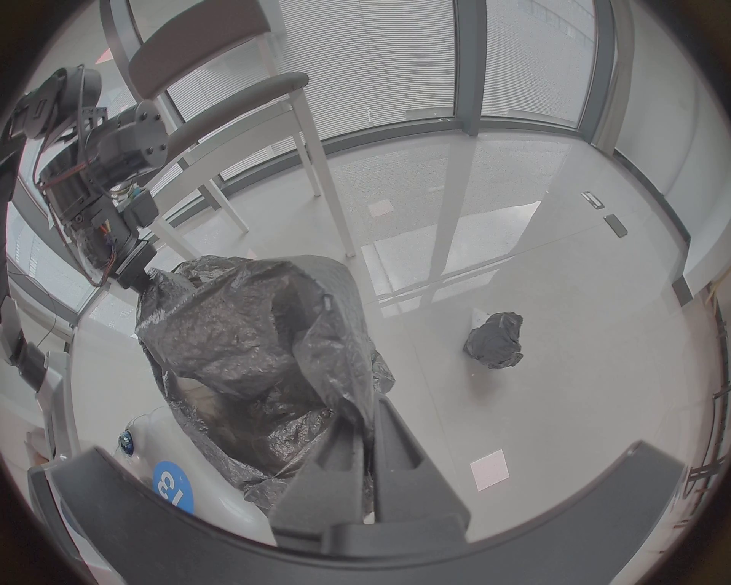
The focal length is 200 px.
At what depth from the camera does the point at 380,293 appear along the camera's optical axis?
1.615ft

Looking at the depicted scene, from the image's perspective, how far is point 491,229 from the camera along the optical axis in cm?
53.2

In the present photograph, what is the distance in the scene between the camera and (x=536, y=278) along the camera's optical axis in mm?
435

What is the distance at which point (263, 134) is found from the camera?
235 millimetres

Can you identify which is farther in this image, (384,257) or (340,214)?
(384,257)

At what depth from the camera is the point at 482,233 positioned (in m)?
0.531

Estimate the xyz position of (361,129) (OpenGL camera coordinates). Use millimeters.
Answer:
(-17, 891, -885)

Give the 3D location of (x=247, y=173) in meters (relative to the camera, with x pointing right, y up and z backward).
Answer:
(-0.632, 0.642, -0.864)

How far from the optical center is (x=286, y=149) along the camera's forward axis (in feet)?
2.846

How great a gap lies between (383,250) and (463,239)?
239 mm

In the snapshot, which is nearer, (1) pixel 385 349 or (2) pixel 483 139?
(1) pixel 385 349

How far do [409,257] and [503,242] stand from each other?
0.296 m

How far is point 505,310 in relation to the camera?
0.416m

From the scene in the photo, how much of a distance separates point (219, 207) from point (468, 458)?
1.400m

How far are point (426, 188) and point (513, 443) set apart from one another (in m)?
0.797

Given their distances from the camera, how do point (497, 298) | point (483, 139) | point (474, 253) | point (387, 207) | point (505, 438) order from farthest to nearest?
point (483, 139) → point (387, 207) → point (474, 253) → point (497, 298) → point (505, 438)

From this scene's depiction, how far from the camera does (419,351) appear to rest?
41.2 cm

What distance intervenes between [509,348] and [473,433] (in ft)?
0.684

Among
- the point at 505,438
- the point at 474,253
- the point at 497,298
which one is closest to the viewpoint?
the point at 505,438

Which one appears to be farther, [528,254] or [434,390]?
[528,254]

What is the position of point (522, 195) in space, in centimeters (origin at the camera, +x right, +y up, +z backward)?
(61.1, 37.8, -58.7)

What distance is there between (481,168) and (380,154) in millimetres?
473

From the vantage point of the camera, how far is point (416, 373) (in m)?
0.391
